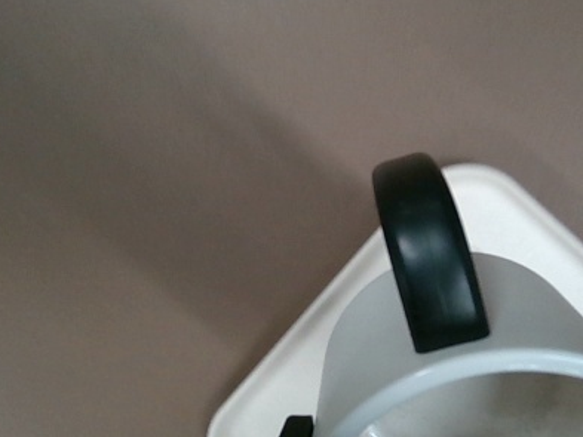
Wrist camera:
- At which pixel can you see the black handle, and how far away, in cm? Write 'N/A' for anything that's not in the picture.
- <429, 251>, 10.9 centimeters
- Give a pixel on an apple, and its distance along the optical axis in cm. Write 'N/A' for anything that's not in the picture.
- N/A
